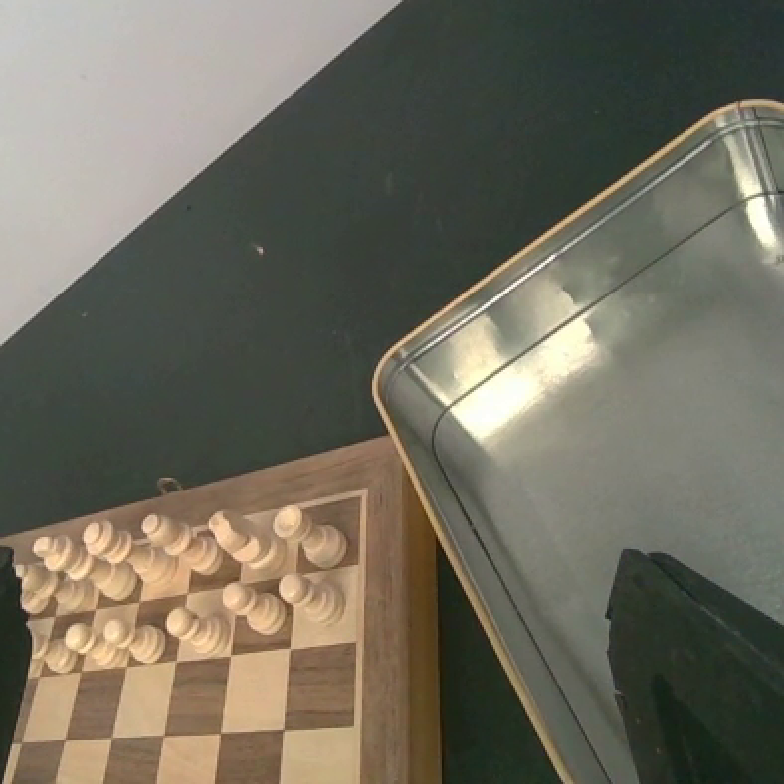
**Measure the gap from the fingertips to the board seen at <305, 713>.
[1] 22.0cm
[2] 33.8cm
[3] 52.0cm
[4] 14.3cm**
1

**I need to point straight at the pawn seen at <317, 599>. How much left/right, how much up/down?
[1] right: 0.3cm and up: 15.5cm
[2] right: 0.3cm and down: 15.5cm**
2

**how far in front of the tool tip is the pawn seen at <317, 599>, along the approach
[1] 15.5cm
[2] 28.5cm
[3] 96.5cm
[4] 52.4cm**
1

